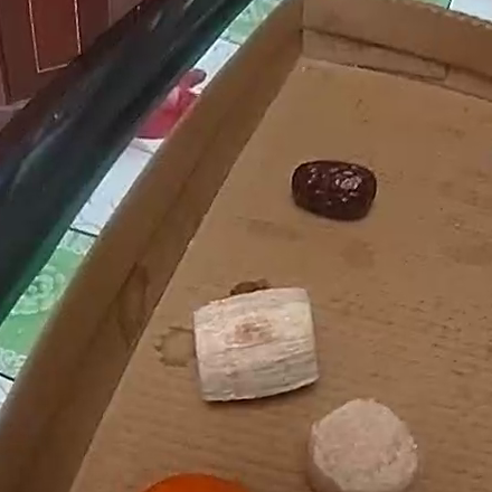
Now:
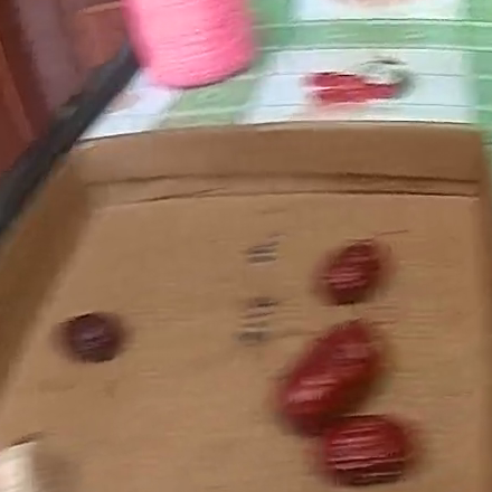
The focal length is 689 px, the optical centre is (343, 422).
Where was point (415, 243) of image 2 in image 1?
out of view
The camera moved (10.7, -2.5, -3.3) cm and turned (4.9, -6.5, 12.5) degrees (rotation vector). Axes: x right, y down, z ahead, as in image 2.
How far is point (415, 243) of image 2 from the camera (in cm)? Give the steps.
Same point in image 1: out of view, so can't triangulate
Estimated depth ≈ 28.8 cm
